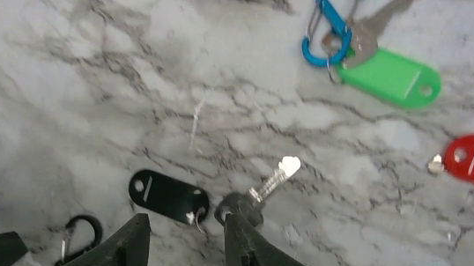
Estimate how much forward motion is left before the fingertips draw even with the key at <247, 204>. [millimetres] 24 mm
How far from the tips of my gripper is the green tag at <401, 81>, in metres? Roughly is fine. 0.12 m
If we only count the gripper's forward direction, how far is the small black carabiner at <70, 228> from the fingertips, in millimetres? 29 mm
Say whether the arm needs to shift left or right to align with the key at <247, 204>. Right
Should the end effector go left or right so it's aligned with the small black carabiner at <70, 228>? Left
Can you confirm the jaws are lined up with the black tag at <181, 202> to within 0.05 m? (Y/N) Y
